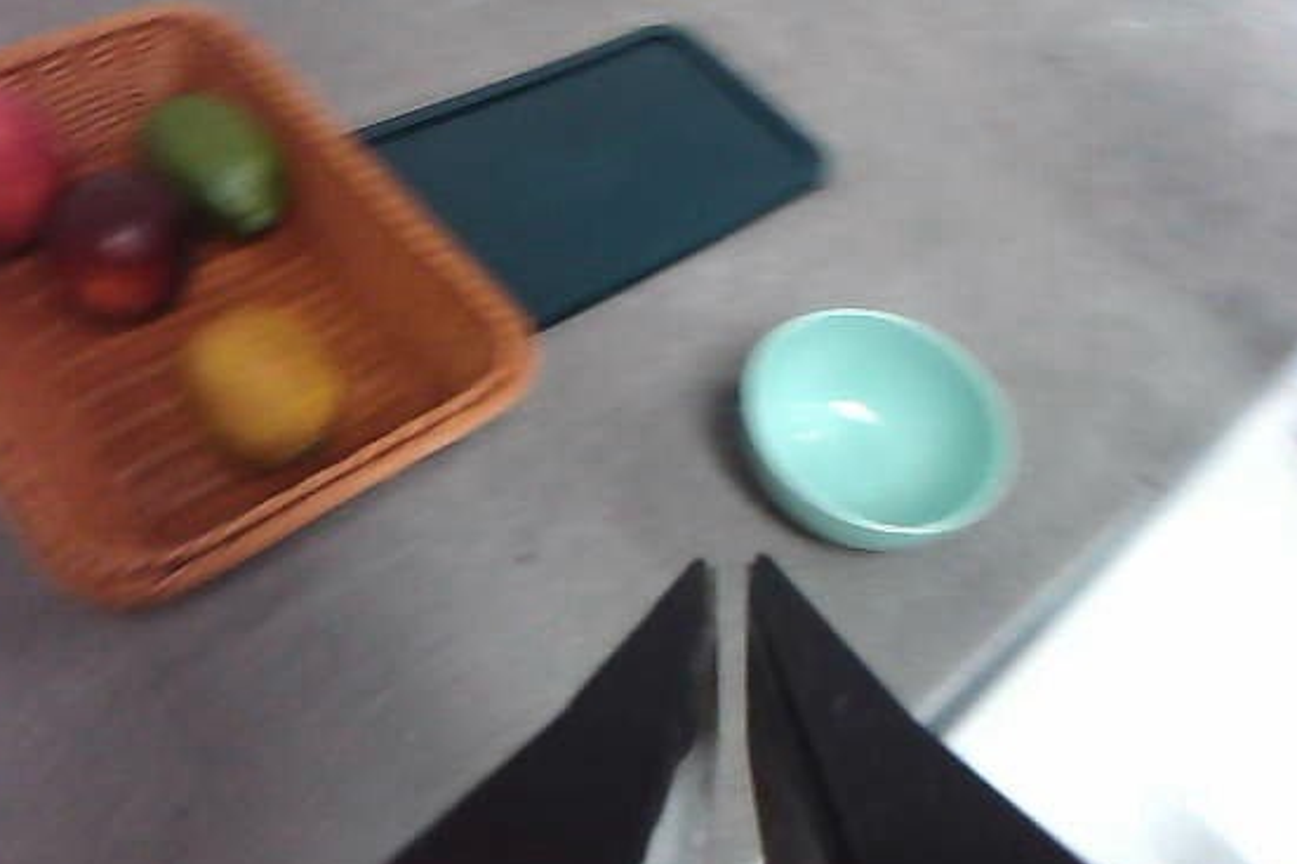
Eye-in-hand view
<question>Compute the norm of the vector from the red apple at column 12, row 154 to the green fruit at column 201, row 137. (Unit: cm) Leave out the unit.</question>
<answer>7.3</answer>
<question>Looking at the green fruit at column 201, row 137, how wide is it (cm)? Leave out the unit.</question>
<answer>4.7</answer>
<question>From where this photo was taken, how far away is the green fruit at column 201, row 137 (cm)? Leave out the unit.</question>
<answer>48.8</answer>
